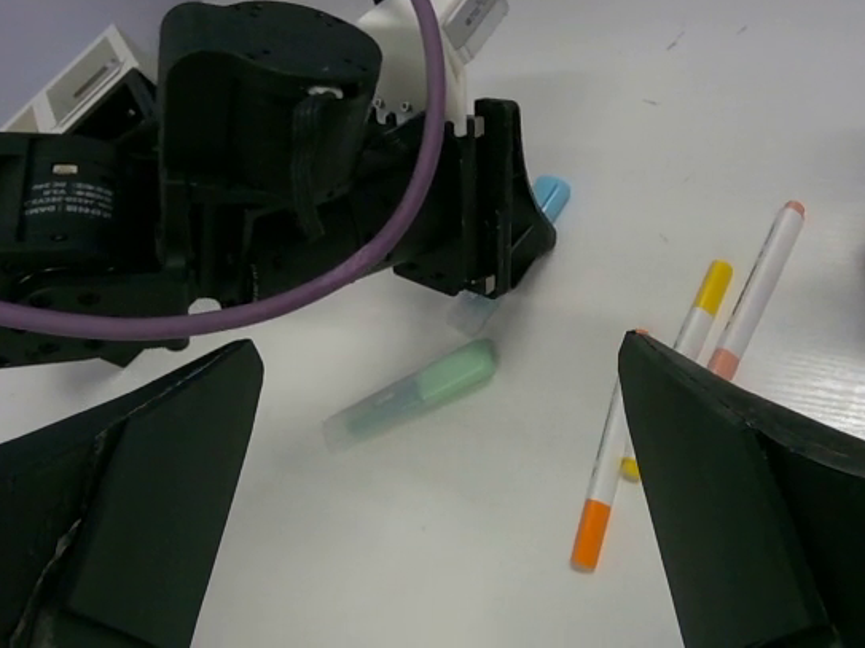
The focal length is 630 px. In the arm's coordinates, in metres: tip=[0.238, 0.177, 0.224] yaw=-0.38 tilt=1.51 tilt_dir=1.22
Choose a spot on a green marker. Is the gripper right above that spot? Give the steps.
Green marker: pixel (462, 370)
Going straight down, the gripper lands at: (642, 531)
Gap right in the picture ≈ -0.083 m
Gap up in the picture ≈ 0.094 m
Picture right, in the arm's axes = (cos(yaw), sin(yaw)) = (cos(-0.38), sin(-0.38)) = (0.929, -0.371)
Picture up, in the arm's axes = (-sin(yaw), cos(yaw)) = (0.371, 0.929)
Move = gap right × picture right + gap up × picture up = -0.083 × (0.929, -0.371) + 0.094 × (0.371, 0.929) = (-0.042, 0.118) m
New position = tip + move = (0.238, 0.177) + (-0.042, 0.118) = (0.196, 0.295) m
Length of the move = √((-0.042)² + 0.118²) = 0.125 m
Lined up (within 0.02 m)? 0.125 ≥ 0.02, so no
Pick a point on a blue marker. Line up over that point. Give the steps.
Blue marker: pixel (473, 309)
Going straight down, the gripper lands at: (642, 531)
Gap right in the picture ≈ -0.077 m
Gap up in the picture ≈ 0.137 m
Picture right, in the arm's axes = (cos(yaw), sin(yaw)) = (cos(-0.38), sin(-0.38)) = (0.929, -0.371)
Picture up, in the arm's axes = (-sin(yaw), cos(yaw)) = (0.371, 0.929)
Move = gap right × picture right + gap up × picture up = -0.077 × (0.929, -0.371) + 0.137 × (0.371, 0.929) = (-0.021, 0.156) m
New position = tip + move = (0.238, 0.177) + (-0.021, 0.156) = (0.217, 0.333) m
Length of the move = √((-0.021)² + 0.156²) = 0.157 m
Already lined up (within 0.02 m)? 0.157 ≥ 0.02, so no
